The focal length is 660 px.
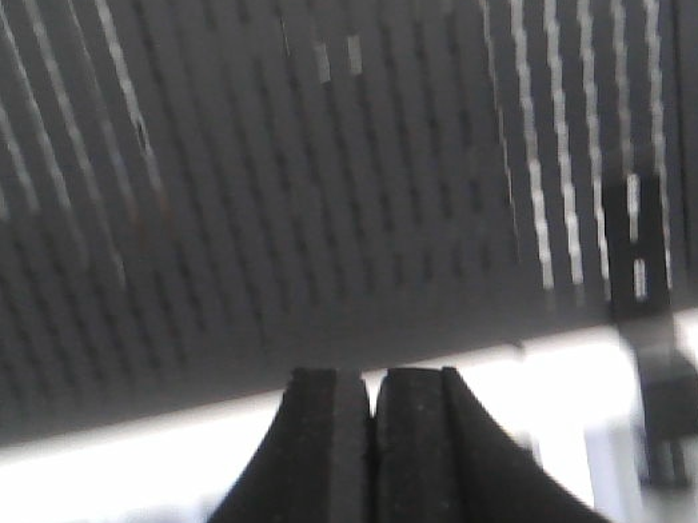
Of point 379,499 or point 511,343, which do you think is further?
point 511,343

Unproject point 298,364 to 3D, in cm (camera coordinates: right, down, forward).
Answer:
(-2.9, 6.0, 38.5)

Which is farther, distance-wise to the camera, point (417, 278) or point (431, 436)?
point (417, 278)

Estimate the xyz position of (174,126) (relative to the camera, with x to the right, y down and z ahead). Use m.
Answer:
(-0.090, -0.070, 0.342)

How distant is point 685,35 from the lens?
1.051 feet

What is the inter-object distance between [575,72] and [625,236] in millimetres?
92

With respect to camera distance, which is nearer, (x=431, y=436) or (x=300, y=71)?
(x=431, y=436)

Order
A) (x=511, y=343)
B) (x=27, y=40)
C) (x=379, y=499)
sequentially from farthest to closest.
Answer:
(x=511, y=343) > (x=27, y=40) > (x=379, y=499)

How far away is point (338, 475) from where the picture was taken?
0.083 metres

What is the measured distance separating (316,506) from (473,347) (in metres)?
0.315

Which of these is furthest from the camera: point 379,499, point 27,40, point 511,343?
point 511,343

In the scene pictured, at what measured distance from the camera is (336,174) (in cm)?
34.9

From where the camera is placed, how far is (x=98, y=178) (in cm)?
35.2

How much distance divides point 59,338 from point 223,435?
0.107 metres

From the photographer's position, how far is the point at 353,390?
4.12 inches

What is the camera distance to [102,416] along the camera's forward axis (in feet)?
1.301

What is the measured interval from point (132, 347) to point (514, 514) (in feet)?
1.120

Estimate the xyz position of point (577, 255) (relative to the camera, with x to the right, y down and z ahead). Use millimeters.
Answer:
(125, -3, 360)

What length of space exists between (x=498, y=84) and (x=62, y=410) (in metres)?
0.305

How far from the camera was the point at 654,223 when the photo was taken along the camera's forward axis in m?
0.350

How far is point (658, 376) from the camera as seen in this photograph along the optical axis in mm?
345

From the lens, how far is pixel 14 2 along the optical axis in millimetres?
324

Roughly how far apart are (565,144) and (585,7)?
67 mm
